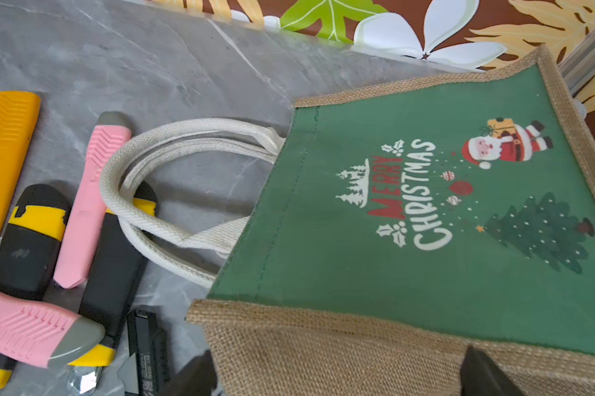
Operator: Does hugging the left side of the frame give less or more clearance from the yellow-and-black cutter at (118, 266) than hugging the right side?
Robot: less
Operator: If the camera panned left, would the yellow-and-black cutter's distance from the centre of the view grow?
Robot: no
